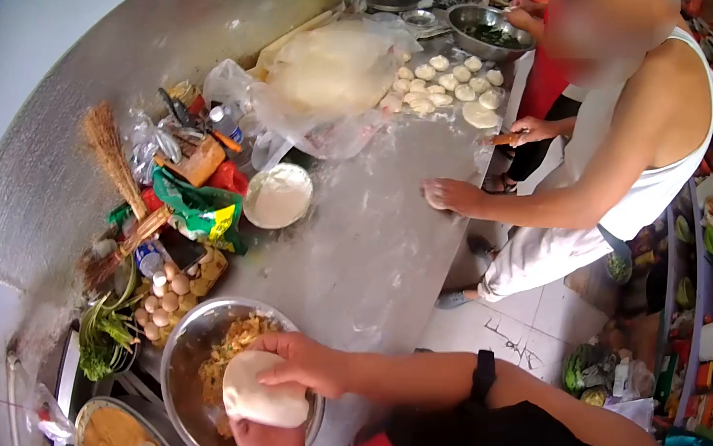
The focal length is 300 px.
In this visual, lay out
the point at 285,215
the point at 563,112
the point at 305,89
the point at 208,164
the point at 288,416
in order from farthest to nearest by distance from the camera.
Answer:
the point at 563,112 > the point at 305,89 > the point at 285,215 > the point at 208,164 > the point at 288,416

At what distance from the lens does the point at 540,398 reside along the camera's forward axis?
0.718 ft

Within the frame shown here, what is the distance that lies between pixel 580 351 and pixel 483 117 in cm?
126.2

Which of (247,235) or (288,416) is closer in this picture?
(288,416)

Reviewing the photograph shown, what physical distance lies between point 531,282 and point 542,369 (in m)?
0.878

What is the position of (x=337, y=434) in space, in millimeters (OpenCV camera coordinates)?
(-50, 437, 515)

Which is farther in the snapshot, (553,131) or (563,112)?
(563,112)

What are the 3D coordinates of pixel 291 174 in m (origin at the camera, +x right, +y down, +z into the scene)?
(-0.164, -0.123, 0.739)

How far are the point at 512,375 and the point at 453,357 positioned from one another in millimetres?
77

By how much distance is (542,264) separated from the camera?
2.428 feet

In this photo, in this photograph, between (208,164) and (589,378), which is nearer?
(208,164)

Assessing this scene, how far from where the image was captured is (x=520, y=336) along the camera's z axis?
4.395ft

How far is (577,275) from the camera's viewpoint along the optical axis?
144.3 cm

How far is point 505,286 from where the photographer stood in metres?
1.005

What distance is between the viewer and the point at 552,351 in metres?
1.311

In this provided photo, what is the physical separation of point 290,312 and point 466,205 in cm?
46.8

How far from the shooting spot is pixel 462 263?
4.552 ft

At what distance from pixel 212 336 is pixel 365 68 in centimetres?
88.5

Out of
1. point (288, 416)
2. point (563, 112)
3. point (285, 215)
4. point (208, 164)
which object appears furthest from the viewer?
point (563, 112)

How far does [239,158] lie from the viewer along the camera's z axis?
2.437 feet

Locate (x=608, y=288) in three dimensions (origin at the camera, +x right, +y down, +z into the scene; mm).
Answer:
(1657, 394, 1432)

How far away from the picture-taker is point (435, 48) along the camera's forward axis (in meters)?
1.073

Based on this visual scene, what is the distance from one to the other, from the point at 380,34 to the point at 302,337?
3.387 feet
